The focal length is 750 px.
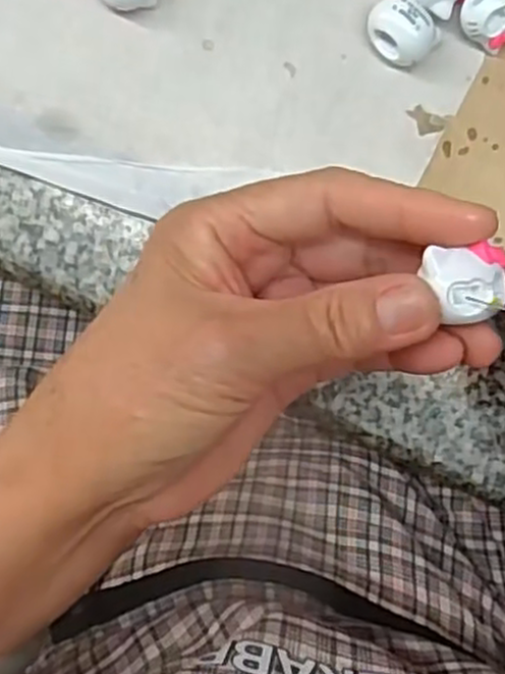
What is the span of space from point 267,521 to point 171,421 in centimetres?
21.5

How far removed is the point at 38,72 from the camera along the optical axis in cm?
29.0

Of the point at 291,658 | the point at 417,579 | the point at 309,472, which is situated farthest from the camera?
the point at 309,472

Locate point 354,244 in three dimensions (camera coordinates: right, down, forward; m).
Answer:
(0.030, -0.027, 0.220)

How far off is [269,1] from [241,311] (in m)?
0.155

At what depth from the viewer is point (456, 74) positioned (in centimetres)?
27.9

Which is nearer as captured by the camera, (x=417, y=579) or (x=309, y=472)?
(x=417, y=579)

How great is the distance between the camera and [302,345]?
19.1cm

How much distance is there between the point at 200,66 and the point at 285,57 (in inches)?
1.31

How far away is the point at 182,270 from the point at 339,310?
43 mm

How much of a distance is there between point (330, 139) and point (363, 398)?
0.098 m

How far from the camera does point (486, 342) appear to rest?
7.82 inches

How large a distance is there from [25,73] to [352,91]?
4.98 inches

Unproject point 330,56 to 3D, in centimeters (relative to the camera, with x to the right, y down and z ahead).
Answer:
(3.0, -10.8, 28.1)

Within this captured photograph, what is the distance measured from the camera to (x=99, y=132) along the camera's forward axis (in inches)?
11.25

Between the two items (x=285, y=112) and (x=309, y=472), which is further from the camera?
(x=309, y=472)

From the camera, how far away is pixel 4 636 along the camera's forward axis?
0.230 m

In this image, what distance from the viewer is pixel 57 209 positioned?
11.43 inches

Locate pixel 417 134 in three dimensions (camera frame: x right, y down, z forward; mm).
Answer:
(63, -77, 277)

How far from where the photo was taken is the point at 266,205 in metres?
0.203

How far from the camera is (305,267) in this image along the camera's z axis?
8.85 inches

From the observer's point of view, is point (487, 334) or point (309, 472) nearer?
point (487, 334)

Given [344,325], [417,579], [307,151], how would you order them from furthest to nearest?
[417,579]
[307,151]
[344,325]
